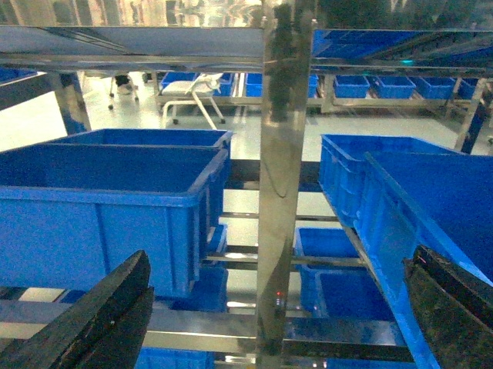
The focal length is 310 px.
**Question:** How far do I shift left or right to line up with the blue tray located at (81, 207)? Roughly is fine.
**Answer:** Lining my fingers up with the blue tray located at (81, 207) takes a sideways move of 24 cm to the left.

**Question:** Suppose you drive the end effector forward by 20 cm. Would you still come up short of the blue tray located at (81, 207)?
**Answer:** yes

